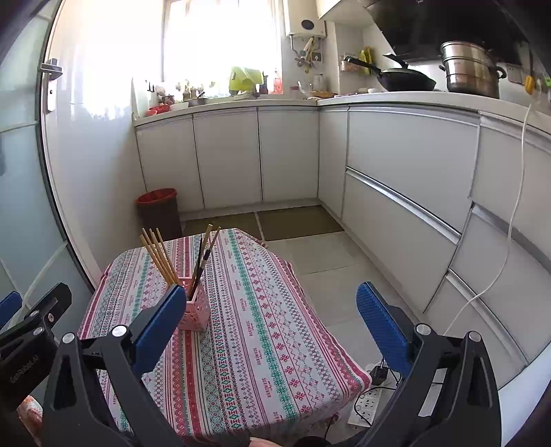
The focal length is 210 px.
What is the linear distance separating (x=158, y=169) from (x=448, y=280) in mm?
1564

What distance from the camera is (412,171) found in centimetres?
57.0

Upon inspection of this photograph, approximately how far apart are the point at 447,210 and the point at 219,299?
26.15 inches

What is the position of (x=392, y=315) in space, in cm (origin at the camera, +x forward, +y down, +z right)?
(7.7, 3.9, 5.3)

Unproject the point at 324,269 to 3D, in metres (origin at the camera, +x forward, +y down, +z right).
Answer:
(0.955, 0.197, 0.245)

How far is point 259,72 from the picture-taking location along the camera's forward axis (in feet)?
4.314

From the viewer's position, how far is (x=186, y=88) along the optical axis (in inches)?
56.50

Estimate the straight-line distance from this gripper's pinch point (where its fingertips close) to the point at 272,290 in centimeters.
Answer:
40.0

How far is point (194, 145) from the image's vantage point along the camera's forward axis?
3.898 ft

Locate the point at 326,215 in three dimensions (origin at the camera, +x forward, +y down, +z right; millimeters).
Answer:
(1422, -83, 372)

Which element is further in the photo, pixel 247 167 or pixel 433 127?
pixel 247 167

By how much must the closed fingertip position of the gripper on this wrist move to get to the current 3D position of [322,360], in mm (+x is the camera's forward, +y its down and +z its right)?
(203, 213, 94)

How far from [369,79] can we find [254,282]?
1708 mm

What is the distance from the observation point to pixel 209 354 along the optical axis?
353mm

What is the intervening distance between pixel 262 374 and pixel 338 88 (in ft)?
5.907

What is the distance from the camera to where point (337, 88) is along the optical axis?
1.366 m

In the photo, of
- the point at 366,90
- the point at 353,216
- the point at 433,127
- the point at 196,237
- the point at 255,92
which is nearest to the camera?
the point at 433,127

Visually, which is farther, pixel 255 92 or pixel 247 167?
pixel 255 92

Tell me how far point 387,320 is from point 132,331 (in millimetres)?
107

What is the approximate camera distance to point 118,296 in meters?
0.470

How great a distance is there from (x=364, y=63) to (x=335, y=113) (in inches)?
14.61

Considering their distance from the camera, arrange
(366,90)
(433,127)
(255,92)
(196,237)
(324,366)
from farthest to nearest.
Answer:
(255,92), (366,90), (196,237), (433,127), (324,366)

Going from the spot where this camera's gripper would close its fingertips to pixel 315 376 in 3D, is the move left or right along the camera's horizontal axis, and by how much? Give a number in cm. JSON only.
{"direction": "right", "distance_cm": 7.7}

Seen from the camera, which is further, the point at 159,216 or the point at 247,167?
the point at 247,167

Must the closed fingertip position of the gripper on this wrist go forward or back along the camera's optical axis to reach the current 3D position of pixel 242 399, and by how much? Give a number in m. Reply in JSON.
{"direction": "forward", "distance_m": 0.140}

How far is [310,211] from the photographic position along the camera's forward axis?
1.480m

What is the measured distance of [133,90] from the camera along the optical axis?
918 mm
